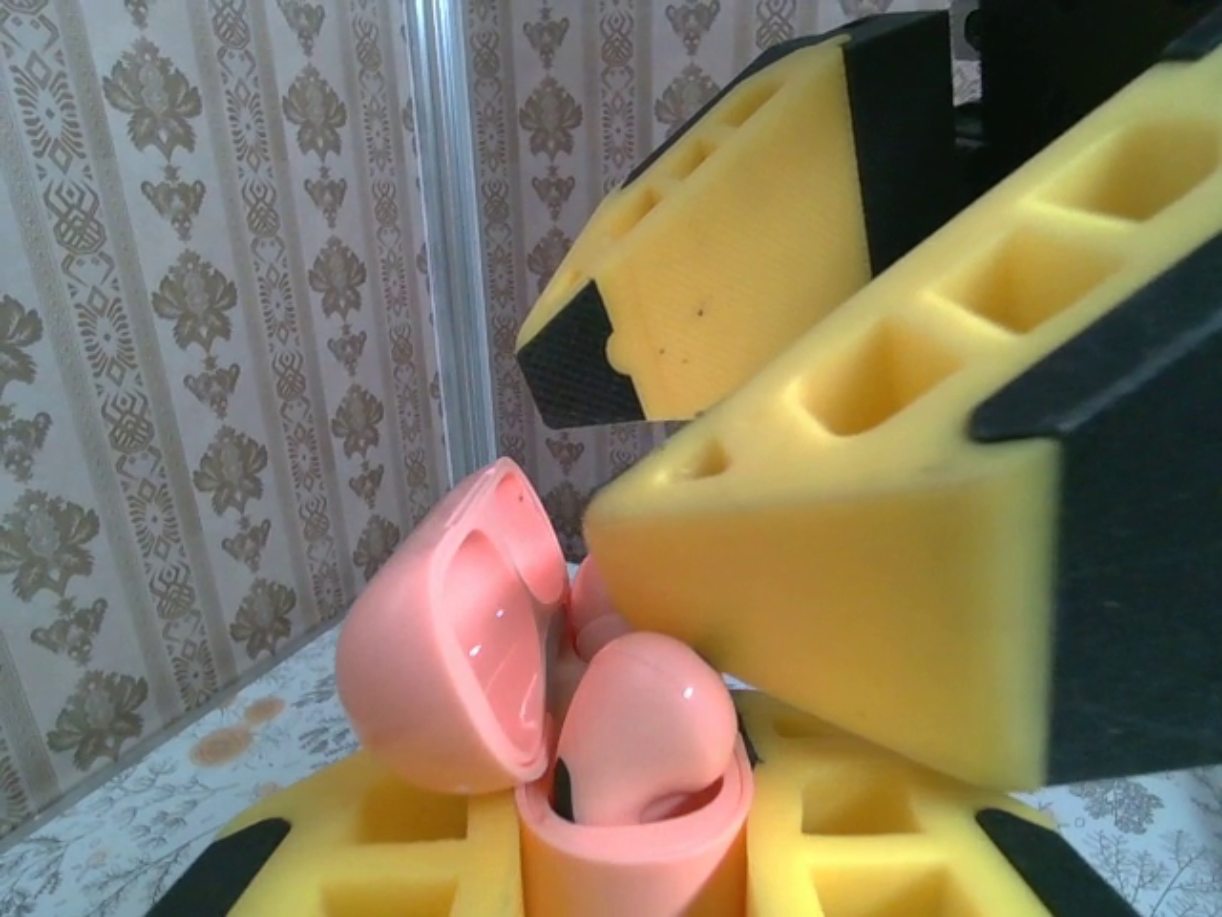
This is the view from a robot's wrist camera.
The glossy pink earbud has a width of 0.015 m.
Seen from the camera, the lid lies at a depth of 0.056 m.
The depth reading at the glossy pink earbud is 0.059 m.
